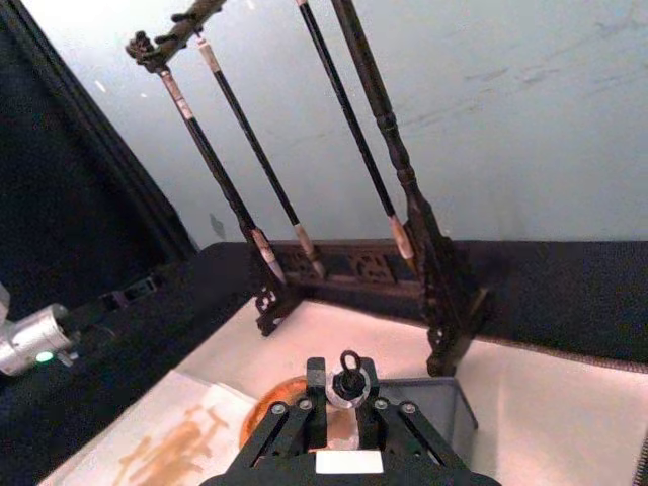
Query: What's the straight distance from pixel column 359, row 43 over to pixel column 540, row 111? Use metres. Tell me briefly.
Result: Around 0.205 metres, point to point.
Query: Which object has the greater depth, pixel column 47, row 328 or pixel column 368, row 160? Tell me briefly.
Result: That would be pixel column 47, row 328.
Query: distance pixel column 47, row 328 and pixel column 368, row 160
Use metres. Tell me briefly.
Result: About 0.427 metres.
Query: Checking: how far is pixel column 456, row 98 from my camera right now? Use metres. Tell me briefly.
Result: Maybe 0.406 metres.
